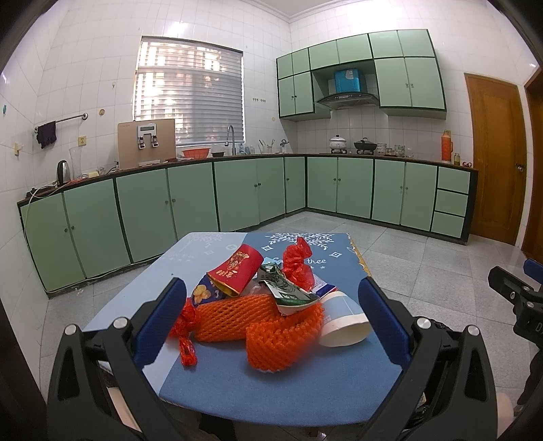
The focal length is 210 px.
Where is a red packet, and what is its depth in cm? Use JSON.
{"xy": [238, 271], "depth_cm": 31.0}
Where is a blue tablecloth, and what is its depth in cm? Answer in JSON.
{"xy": [272, 383], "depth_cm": 20.0}
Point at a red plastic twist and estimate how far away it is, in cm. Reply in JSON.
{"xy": [299, 265], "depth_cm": 36.3}
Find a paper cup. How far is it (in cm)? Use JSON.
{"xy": [343, 322], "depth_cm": 24.0}
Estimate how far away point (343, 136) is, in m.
2.73
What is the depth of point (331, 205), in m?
2.61
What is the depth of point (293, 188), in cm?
263.0
